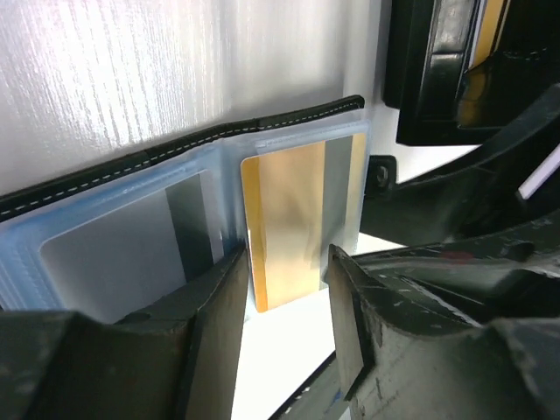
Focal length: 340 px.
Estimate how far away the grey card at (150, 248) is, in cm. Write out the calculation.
True size ≈ 4.9 cm
Edges: (56, 292), (207, 223)
Apparent size = sqrt((207 - 56)^2 + (292 - 223)^2) = 166 px
Depth = focal length * true size / apparent size = 340 * 4.9 / 166 = 10.0 cm
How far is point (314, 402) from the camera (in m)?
0.303
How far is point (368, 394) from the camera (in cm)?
6.9
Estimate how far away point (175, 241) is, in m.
0.113
